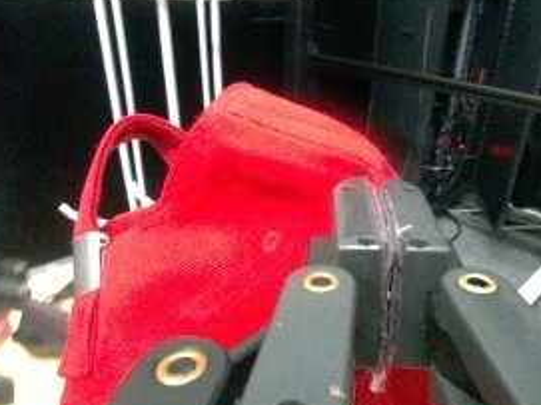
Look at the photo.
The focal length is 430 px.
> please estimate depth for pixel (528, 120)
1.49 meters
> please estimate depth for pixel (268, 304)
0.14 meters
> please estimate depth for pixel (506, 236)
1.89 meters
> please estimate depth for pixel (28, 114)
1.02 meters
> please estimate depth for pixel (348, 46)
1.66 meters
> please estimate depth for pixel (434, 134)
1.91 meters
